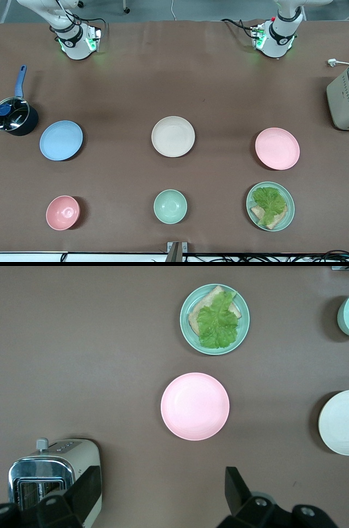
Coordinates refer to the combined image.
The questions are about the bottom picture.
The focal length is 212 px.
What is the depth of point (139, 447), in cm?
64.8
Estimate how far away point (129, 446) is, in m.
0.648
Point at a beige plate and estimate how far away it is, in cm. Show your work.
Pixel: (335, 423)
Endpoints: (333, 396), (333, 451)
Apparent size = 451 − 396 = 55 px
True size ≈ 16.4 cm
Distance from the camera = focal length × true size / apparent size = 212 × 16.4 / 55 = 63.2 cm
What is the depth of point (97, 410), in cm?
63.8
